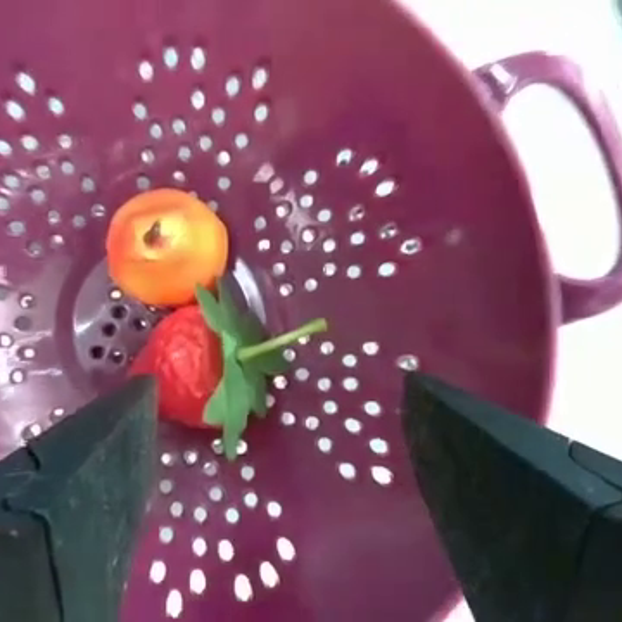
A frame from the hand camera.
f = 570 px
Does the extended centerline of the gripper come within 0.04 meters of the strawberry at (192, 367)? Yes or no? yes
